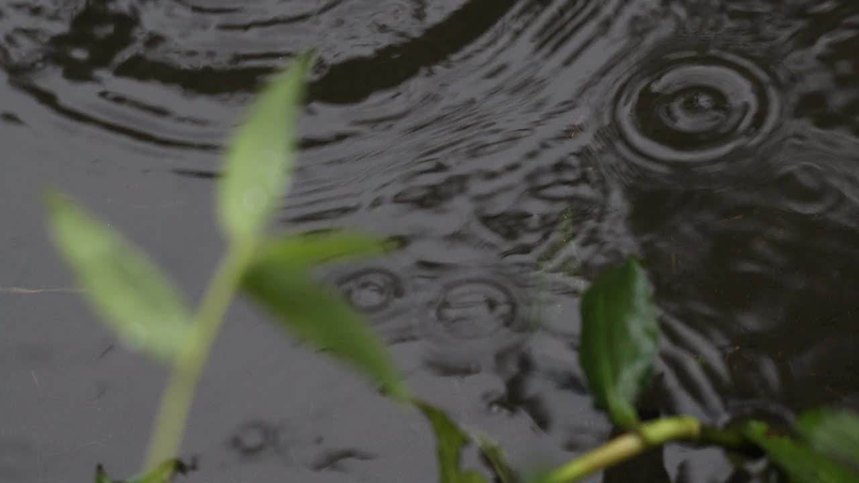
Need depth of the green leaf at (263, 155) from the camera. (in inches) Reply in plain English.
The depth of the green leaf at (263, 155) is 13 in.
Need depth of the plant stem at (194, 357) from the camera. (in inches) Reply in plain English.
The depth of the plant stem at (194, 357) is 13 in.
